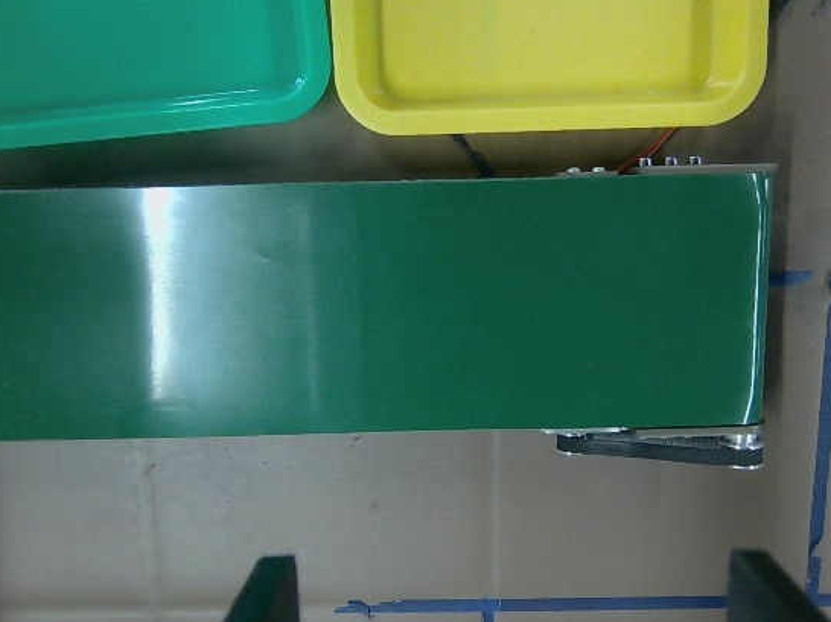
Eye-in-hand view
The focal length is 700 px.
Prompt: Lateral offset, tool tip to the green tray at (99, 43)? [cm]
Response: left 24.3

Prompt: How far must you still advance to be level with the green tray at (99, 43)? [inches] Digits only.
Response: 12.3

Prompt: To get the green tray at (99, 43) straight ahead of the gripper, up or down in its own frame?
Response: up

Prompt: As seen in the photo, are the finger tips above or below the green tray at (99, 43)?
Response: below

